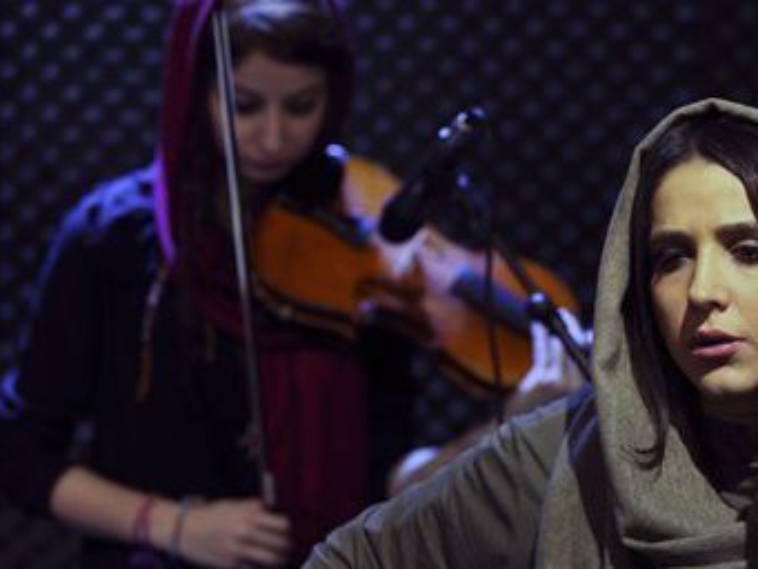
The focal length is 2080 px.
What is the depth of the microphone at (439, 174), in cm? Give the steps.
Opposite edges: (482, 108), (387, 240)
Actual size parallel to the image plane ≈ 20.1 cm
Size in the image = √((482 - 387)² + (240 - 108)²) = 163 px
Distance = focal length · actual size / size in the image = 2080 · 20.1 / 163 = 256.5 cm
